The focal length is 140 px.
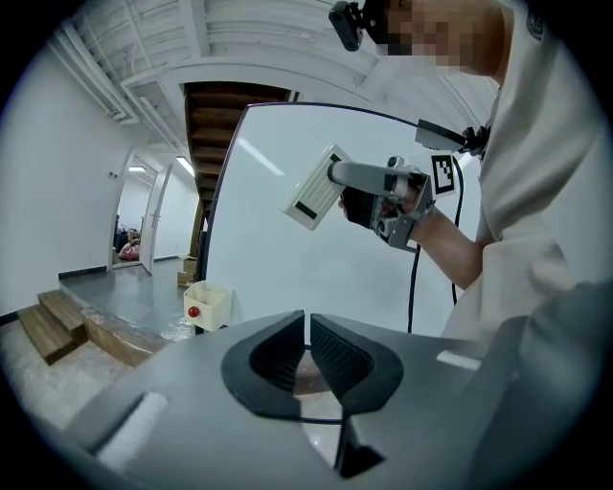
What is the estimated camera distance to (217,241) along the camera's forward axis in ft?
1.43

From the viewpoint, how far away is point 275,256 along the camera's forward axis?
42.5cm

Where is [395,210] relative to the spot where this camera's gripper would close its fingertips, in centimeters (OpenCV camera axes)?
(12.6, -10.3, 8.6)

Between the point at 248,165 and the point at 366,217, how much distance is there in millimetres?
431

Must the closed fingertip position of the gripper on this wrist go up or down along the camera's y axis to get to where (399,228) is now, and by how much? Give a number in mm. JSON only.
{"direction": "up", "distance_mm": 75}

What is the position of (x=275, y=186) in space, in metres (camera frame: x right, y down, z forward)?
(-0.098, -0.180, 0.436)

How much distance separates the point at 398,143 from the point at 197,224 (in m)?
3.00

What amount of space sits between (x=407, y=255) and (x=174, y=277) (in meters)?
3.14

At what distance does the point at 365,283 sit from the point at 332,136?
1.648 ft

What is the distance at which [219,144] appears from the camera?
5.132 ft

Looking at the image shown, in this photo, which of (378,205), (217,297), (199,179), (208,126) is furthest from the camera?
(199,179)

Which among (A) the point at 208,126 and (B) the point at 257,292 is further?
(A) the point at 208,126

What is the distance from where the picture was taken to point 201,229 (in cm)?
240.9

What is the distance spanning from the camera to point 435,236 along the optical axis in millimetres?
206

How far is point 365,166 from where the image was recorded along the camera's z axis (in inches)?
5.83

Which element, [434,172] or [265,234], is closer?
[434,172]

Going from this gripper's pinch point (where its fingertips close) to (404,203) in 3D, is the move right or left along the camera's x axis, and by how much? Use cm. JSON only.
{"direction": "right", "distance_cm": 13.1}

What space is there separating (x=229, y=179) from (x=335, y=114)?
1.521 ft

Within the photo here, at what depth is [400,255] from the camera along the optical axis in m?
0.41

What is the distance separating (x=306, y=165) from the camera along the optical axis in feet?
1.42

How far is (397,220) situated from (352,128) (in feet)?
1.50

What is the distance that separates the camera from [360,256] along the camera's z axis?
0.41m

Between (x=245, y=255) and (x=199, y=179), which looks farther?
(x=199, y=179)

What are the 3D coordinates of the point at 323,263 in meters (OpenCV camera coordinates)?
(0.049, 0.061, 0.417)

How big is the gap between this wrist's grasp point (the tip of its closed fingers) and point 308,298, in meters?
0.32

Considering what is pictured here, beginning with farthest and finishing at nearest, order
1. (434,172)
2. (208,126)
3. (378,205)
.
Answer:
(208,126), (378,205), (434,172)

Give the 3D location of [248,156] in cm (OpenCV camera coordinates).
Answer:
(-20.3, -30.5, 44.7)
